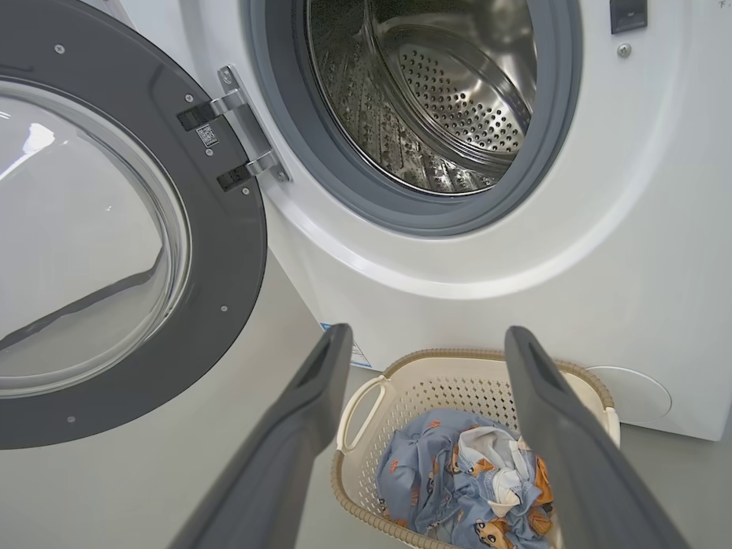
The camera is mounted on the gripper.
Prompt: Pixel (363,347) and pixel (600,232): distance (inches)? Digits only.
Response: 17.2

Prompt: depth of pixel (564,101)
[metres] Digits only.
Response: 0.267

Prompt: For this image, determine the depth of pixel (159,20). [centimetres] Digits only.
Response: 41.6

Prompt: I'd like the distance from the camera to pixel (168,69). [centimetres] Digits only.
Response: 40.5

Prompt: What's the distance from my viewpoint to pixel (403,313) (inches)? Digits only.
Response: 21.1

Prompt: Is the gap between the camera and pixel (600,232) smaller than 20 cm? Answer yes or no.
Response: No

